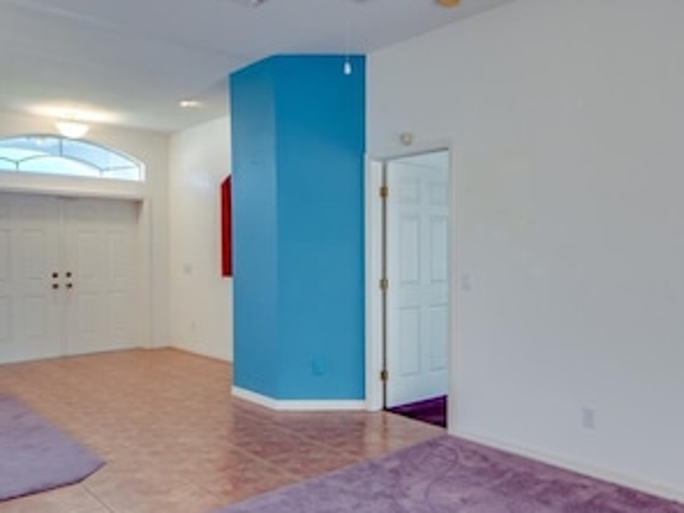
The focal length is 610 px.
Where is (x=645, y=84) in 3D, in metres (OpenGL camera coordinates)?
(1.68, 0.94, -3.19)

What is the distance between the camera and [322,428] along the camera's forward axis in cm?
460

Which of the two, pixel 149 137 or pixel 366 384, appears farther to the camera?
pixel 149 137

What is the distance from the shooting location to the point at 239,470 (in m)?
3.80

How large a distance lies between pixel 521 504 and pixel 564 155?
6.67 ft

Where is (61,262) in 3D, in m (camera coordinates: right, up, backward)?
(-3.49, -0.09, -8.22)

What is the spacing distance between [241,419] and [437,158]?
8.92 ft

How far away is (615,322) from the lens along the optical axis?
3.32m

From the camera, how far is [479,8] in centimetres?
400

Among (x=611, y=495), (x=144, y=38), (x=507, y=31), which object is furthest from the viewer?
(x=144, y=38)

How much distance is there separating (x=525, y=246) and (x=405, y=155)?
1421 millimetres

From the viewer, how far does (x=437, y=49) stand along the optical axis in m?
4.42

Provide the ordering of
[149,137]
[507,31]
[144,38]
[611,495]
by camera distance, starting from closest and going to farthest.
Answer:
[611,495] < [507,31] < [144,38] < [149,137]

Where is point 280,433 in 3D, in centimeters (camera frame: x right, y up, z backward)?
(-42, -131, -453)

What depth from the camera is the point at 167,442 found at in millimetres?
4393

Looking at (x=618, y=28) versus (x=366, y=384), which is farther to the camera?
(x=366, y=384)

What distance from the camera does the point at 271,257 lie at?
522 centimetres

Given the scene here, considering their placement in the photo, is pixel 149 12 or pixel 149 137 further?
pixel 149 137

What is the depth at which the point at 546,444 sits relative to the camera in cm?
369

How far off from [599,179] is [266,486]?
2.62 meters

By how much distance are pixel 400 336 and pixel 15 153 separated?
5.43 meters

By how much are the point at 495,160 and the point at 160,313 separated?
6.08m

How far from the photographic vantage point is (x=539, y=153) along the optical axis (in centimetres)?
374
